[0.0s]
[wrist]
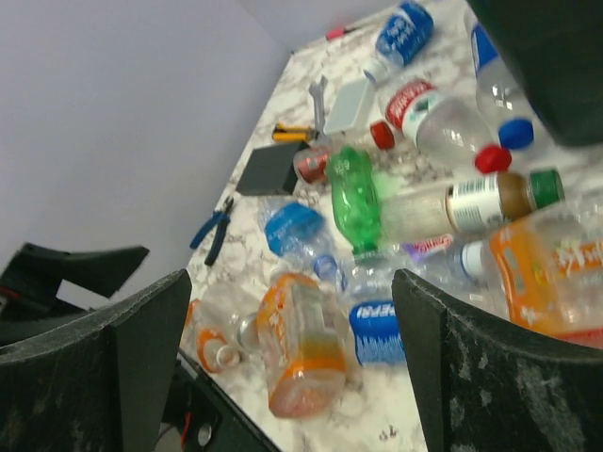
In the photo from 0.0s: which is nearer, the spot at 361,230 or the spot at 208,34 The spot at 361,230 is the nearer one.
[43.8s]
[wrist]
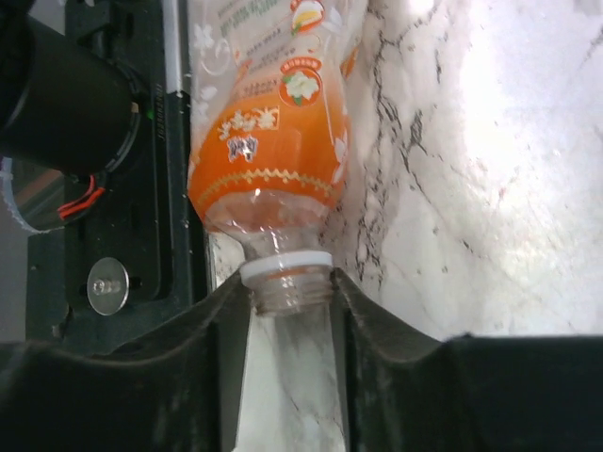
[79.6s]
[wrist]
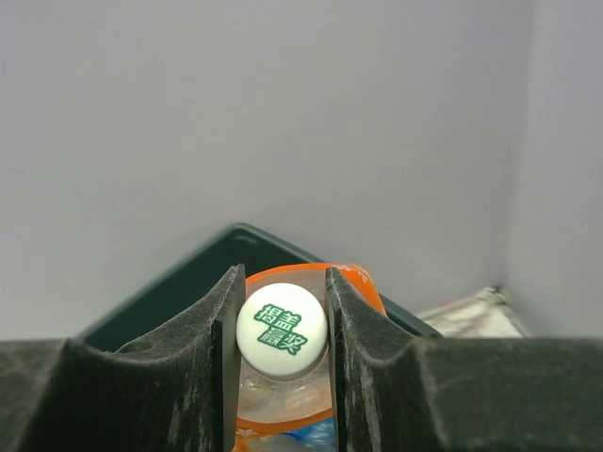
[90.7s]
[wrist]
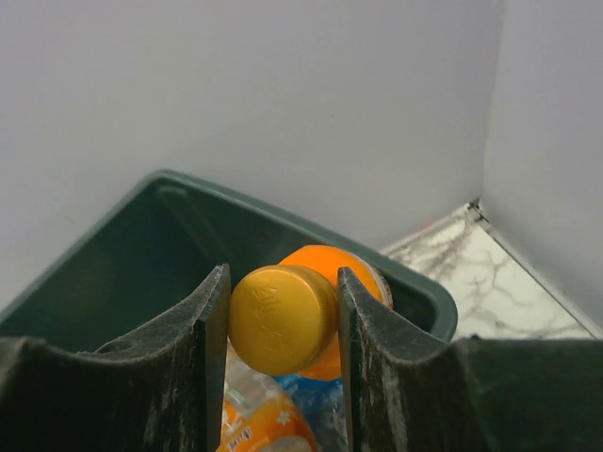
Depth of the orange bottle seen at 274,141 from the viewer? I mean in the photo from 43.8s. Approximately 11.4 centimetres.
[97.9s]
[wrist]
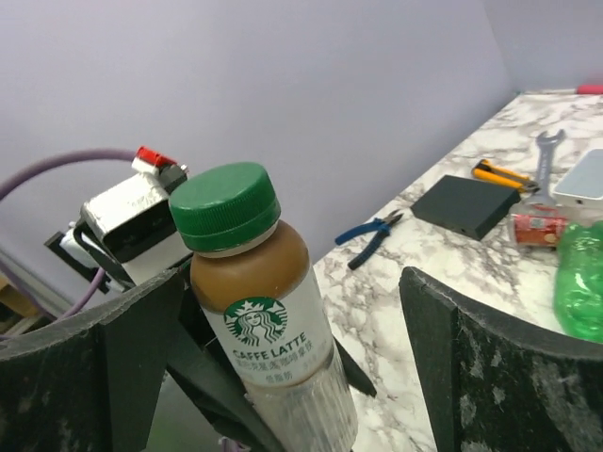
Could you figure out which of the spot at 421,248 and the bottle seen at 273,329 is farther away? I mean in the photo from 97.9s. The spot at 421,248 is further away.
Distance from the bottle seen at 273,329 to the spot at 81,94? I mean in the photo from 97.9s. 62.9 centimetres or so.
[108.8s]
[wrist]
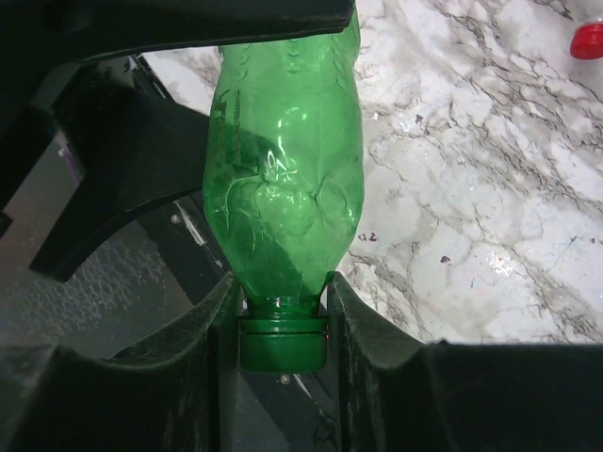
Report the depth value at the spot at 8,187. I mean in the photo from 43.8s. The spot at 8,187 sits about 24.8 centimetres away.
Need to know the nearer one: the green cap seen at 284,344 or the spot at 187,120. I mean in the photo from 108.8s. It looks like the green cap seen at 284,344 is nearer.
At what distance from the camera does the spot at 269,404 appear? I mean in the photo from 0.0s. Roughly 40.0 centimetres from the viewpoint.
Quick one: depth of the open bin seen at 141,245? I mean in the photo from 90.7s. Estimated at 37.4 centimetres.
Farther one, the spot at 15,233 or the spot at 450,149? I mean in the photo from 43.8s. The spot at 15,233 is the farther one.
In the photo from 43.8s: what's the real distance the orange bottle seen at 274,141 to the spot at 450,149 My estimate is 7.1 centimetres.
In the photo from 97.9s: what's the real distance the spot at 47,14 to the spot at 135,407 Roughly 67.4 centimetres.
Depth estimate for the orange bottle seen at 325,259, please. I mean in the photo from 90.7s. 17.6 centimetres, roughly.
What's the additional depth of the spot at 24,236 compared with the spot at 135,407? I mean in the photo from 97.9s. 53.1 centimetres.
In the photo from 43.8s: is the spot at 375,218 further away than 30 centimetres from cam nope
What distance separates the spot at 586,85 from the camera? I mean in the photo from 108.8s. 35.0 centimetres or so.
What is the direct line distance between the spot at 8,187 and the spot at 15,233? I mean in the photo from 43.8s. It's about 3.5 centimetres.
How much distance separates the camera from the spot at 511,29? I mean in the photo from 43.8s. The camera is 13.7 centimetres from the spot at 511,29.
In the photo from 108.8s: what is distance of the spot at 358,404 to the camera Roughly 7.5 centimetres.
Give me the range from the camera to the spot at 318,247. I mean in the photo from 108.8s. Its depth is about 12.0 centimetres.
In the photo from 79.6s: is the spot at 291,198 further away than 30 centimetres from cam yep
